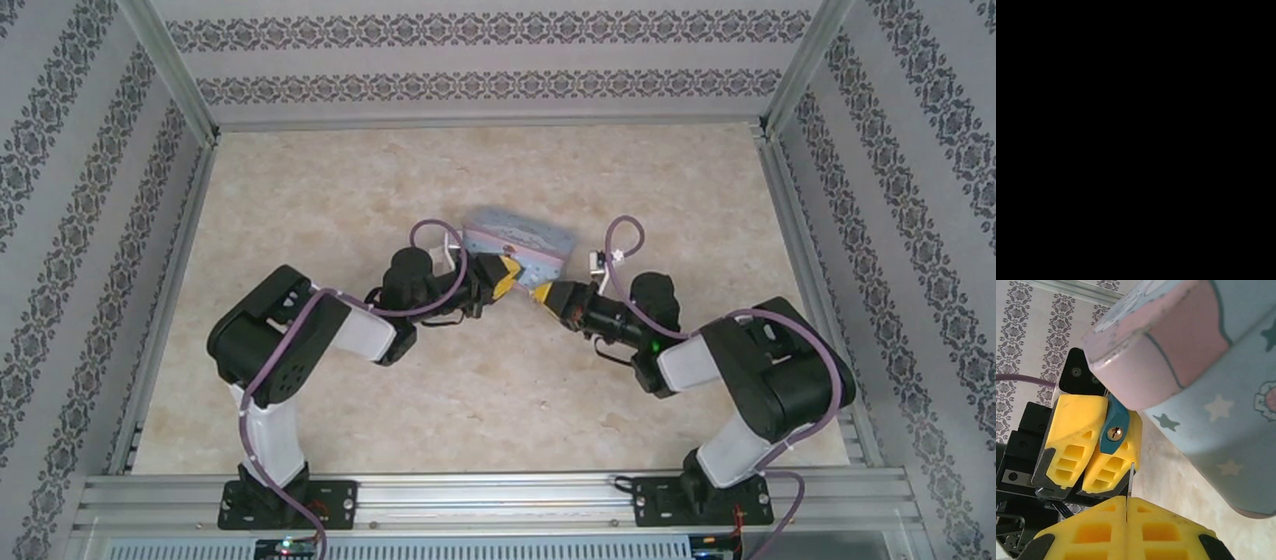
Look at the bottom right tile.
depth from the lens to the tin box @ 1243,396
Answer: approx. 0.054 m
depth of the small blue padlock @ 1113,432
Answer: approx. 0.115 m
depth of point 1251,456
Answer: approx. 0.063 m
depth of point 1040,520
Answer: approx. 0.250 m
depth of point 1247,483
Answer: approx. 0.070 m
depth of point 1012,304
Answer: approx. 0.699 m
